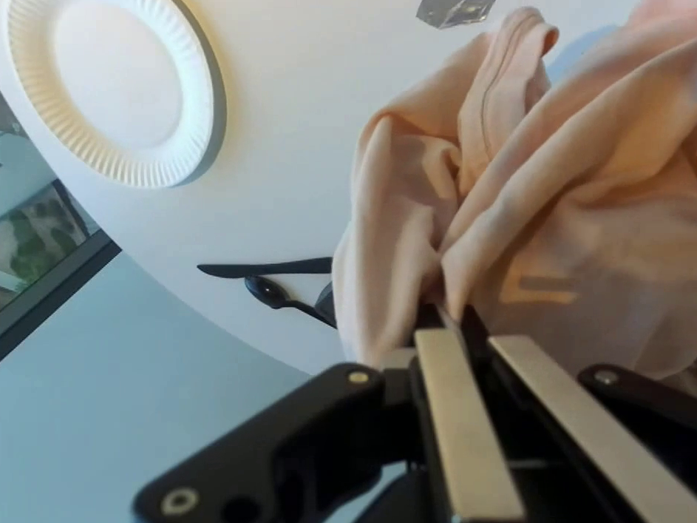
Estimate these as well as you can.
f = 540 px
Prompt: Give me the range from the camera to the spot at pixel (465, 504). Report lengths in mm.
Response: 73 millimeters

Prompt: Please estimate how far the spot at pixel (256, 200) lies from the spot at pixel (77, 485). Report lengths in mm.
Response: 848 millimeters

Prompt: Is the camera closer to the spot at pixel (329, 174) than to the spot at pixel (432, 290)?
Response: No

Prompt: Which is the more faraway one, the spot at pixel (277, 287) or the spot at pixel (421, 168)?
Response: The spot at pixel (277, 287)

